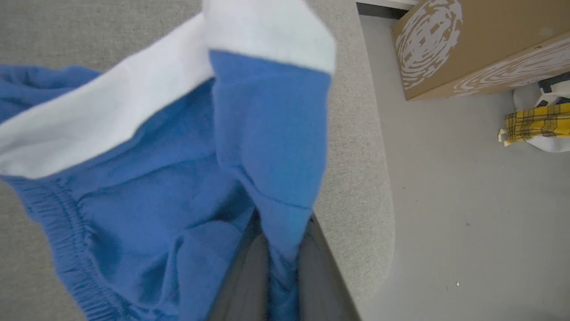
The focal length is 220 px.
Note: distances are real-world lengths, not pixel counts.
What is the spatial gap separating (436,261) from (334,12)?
75.2 cm

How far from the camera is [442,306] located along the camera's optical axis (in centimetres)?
63.5

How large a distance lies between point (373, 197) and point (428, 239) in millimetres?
613

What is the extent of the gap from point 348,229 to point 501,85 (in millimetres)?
953

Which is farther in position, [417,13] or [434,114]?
[434,114]

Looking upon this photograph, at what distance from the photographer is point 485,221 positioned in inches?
29.29

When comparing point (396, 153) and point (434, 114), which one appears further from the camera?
point (434, 114)

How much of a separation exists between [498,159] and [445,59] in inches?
19.95

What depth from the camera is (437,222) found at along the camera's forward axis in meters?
0.67

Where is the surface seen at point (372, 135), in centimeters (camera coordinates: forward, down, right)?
(20.2, -2.2, 8.2)

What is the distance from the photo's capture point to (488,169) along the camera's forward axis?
0.78 m

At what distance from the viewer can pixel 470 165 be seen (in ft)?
2.47

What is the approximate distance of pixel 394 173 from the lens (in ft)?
2.09

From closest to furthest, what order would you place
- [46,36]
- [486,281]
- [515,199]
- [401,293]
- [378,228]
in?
[46,36]
[378,228]
[401,293]
[486,281]
[515,199]

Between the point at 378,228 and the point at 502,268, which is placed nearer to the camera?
the point at 378,228

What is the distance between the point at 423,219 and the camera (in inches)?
25.83

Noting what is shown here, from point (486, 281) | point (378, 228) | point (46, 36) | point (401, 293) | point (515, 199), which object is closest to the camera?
point (46, 36)

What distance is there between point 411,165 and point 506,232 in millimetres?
496

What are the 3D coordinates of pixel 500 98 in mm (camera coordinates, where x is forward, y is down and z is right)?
(838, -243, 867)

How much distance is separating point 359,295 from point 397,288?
511 millimetres

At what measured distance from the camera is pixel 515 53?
1.454 ft

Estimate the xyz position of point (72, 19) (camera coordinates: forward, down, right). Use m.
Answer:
(0.125, -0.085, -0.128)

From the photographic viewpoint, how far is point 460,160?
2.434 ft
